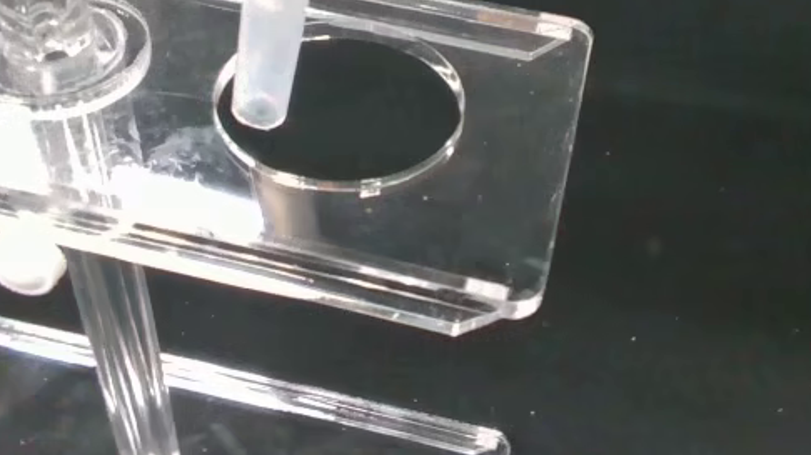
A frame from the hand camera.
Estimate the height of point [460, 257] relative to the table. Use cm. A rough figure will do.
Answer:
18 cm
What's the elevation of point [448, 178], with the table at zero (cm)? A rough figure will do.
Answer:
18 cm
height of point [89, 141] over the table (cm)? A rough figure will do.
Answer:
18 cm
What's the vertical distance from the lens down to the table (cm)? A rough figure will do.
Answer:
30 cm
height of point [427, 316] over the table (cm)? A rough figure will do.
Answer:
17 cm
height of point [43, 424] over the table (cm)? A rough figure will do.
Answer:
0 cm
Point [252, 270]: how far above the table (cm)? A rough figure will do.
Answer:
17 cm
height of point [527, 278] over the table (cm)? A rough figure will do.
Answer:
18 cm
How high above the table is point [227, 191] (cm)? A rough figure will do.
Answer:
18 cm
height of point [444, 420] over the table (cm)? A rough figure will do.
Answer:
0 cm
